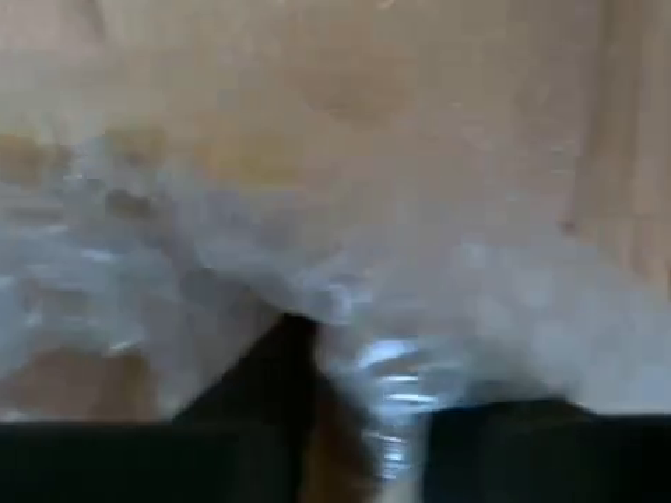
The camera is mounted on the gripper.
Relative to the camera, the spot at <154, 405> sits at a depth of 11.2 cm.
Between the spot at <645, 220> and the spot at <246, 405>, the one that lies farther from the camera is the spot at <645, 220>.
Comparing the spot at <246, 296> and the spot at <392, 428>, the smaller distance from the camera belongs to the spot at <392, 428>.
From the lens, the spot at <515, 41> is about 13.0 cm away.
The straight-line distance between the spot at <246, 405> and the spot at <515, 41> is 12.2 cm.
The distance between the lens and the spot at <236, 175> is 11.2 cm.
